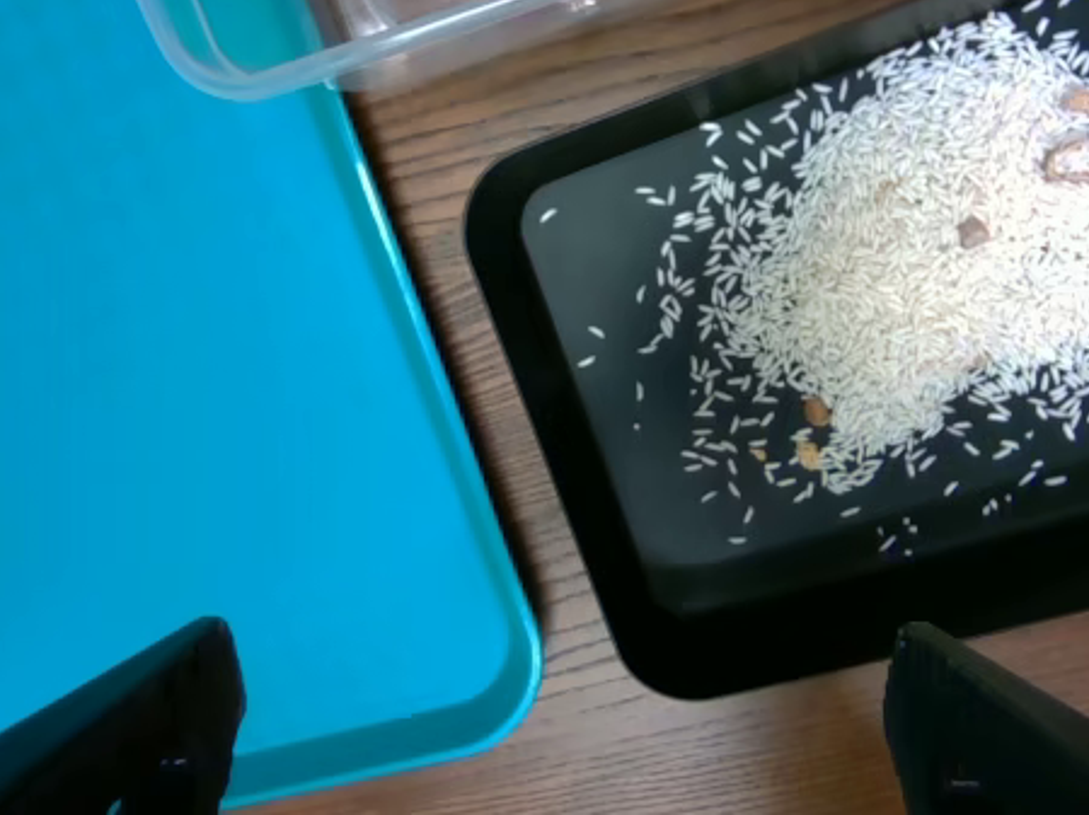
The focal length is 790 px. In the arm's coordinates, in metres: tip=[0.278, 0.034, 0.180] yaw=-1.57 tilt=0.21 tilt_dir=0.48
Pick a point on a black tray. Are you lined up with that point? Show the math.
Black tray: at (778, 608)
Spot straight below the gripper: (615, 351)
Offset right in the picture ~ 0.062 m
Offset up in the picture ~ -0.093 m
Picture right, in the arm's axes = (cos(yaw), sin(yaw)) = (cos(-1.57), sin(-1.57)) = (0.001, -1.000)
Picture up, in the arm's axes = (-sin(yaw), cos(yaw)) = (1.000, 0.001)
Move = offset right * picture right + offset up * picture up = 0.062 * (0.001, -1.000) + (-0.093) * (1.000, 0.001) = (-0.093, -0.062) m
Goal = tip + move = (0.278, 0.034) + (-0.093, -0.062) = (0.185, -0.028) m
Length of the move = sqrt((-0.093)**2 + (-0.062)**2) = 0.112 m
Lined up (within 0.02 m)? 0.112 >= 0.02, so no
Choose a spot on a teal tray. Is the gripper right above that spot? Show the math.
Teal tray: at (127, 429)
Spot straight below the gripper: (615, 351)
Offset right in the picture ~ -0.190 m
Offset up in the picture ~ -0.037 m
Picture right, in the arm's axes = (cos(yaw), sin(yaw)) = (cos(-1.57), sin(-1.57)) = (0.001, -1.000)
Picture up, in the arm's axes = (-sin(yaw), cos(yaw)) = (1.000, 0.001)
Move = offset right * picture right + offset up * picture up = -0.190 * (0.001, -1.000) + (-0.037) * (1.000, 0.001) = (-0.037, 0.190) m
Goal = tip + move = (0.278, 0.034) + (-0.037, 0.190) = (0.241, 0.224) m
Length of the move = sqrt((-0.037)**2 + 0.190**2) = 0.194 m
Lined up (within 0.02 m)? 0.194 >= 0.02, so no
